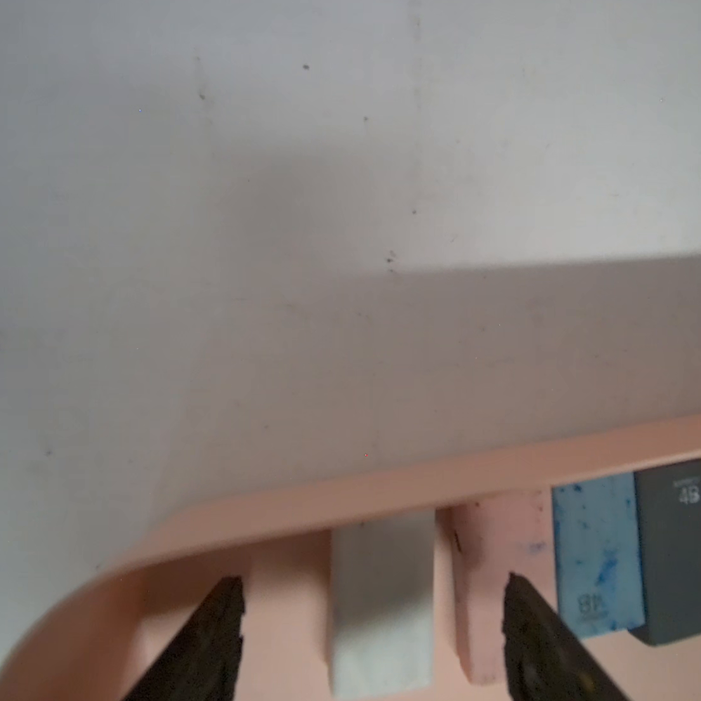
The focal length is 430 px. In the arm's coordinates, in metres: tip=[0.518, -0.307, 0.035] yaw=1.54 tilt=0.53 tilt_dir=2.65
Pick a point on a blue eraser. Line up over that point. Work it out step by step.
Blue eraser: pixel (599, 581)
Going straight down, the gripper lands at: (365, 584)
Gap right in the picture ≈ 0.063 m
Gap up in the picture ≈ -0.005 m
Picture right, in the arm's axes = (cos(yaw), sin(yaw)) = (cos(1.54), sin(1.54)) = (0.031, 1.000)
Picture up, in the arm's axes = (-sin(yaw), cos(yaw)) = (-1.000, 0.031)
Move = gap right × picture right + gap up × picture up = 0.063 × (0.031, 1.000) + (-0.005) × (-1.000, 0.031) = (0.007, 0.063) m
Target = tip + move = (0.518, -0.307) + (0.007, 0.063) = (0.525, -0.244) m
Length of the move = √(0.007² + 0.063²) = 0.063 m
Already lined up (within 0.02 m)? 0.063 ≥ 0.02, so no
